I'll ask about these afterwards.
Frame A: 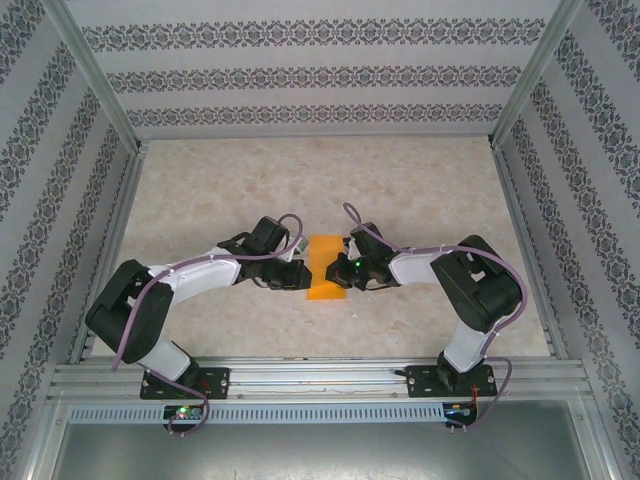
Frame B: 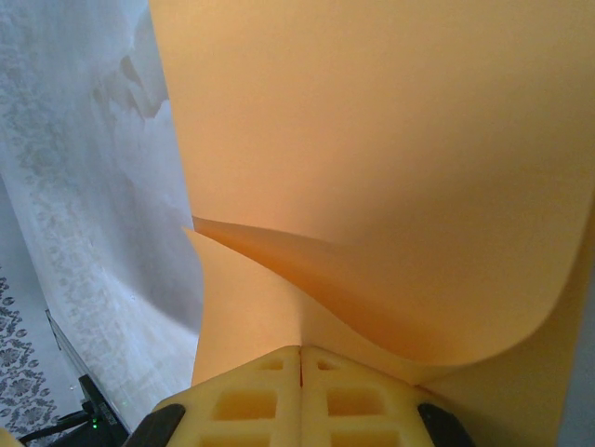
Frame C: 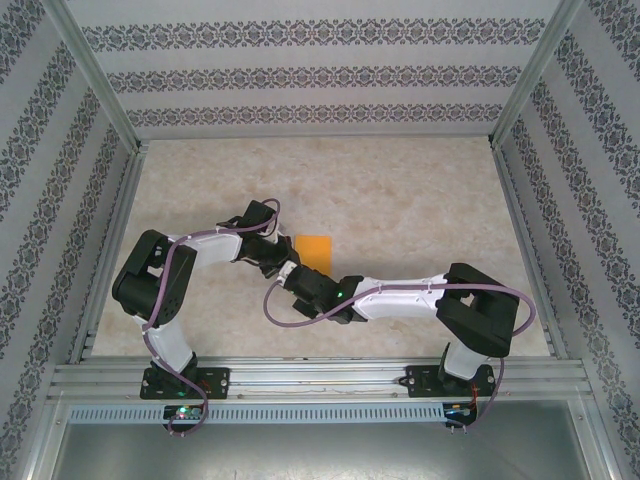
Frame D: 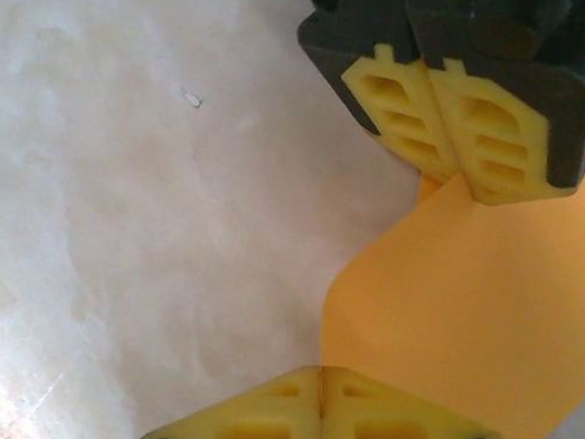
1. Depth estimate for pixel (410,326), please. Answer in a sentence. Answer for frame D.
The photo places pixel (410,326) at a depth of 0.136 m.
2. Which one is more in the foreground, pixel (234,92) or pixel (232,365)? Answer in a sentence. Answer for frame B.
Of pixel (234,92) and pixel (232,365), the one in front from the camera's view is pixel (234,92).
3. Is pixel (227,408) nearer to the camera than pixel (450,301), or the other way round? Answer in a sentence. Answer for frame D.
Of pixel (227,408) and pixel (450,301), the one nearer the lens is pixel (227,408).
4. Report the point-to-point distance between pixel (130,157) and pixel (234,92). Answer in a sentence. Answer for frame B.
Measured in 3D, the distance from pixel (130,157) to pixel (234,92) is 0.075 m.
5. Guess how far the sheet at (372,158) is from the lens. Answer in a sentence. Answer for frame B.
The z-distance from the camera to the sheet at (372,158) is 0.061 m.
